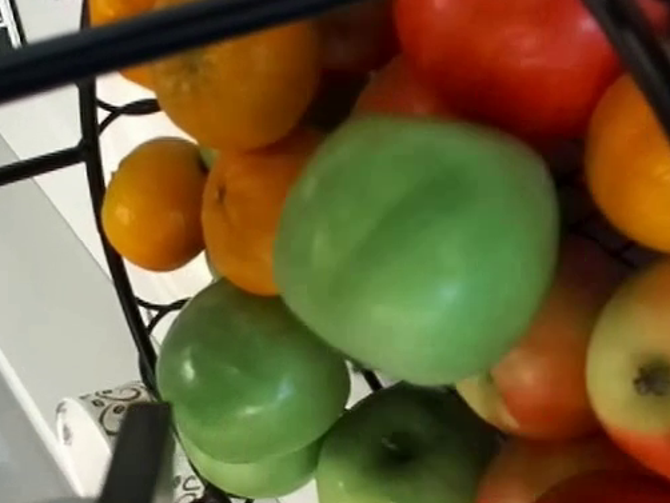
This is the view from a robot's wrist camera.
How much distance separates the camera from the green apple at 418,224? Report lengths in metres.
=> Roughly 0.230 m from the viewpoint.
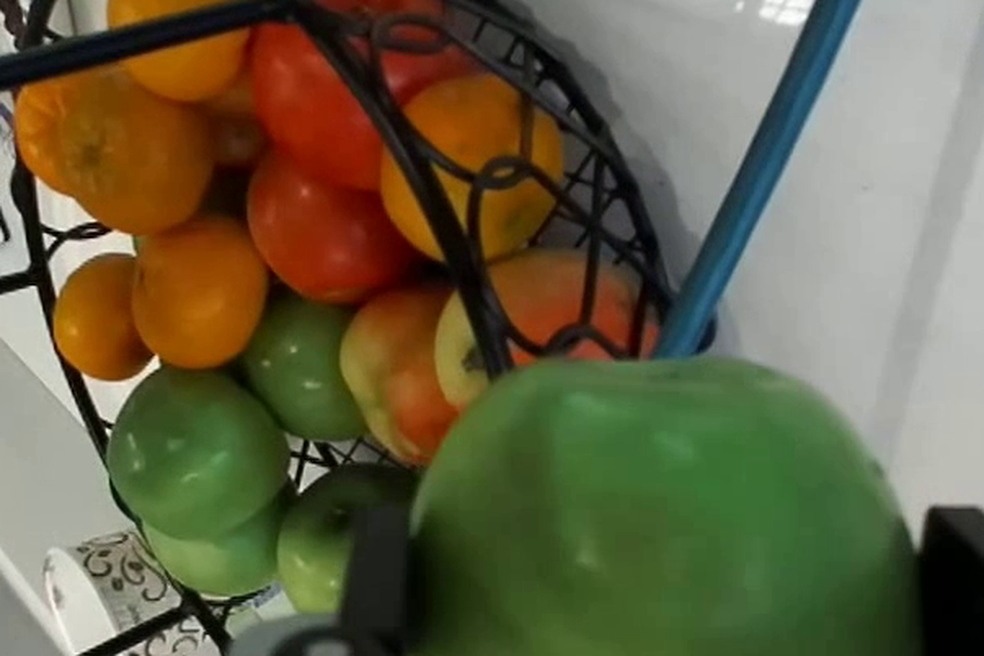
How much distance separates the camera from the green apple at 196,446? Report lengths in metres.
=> Roughly 0.441 m from the viewpoint.
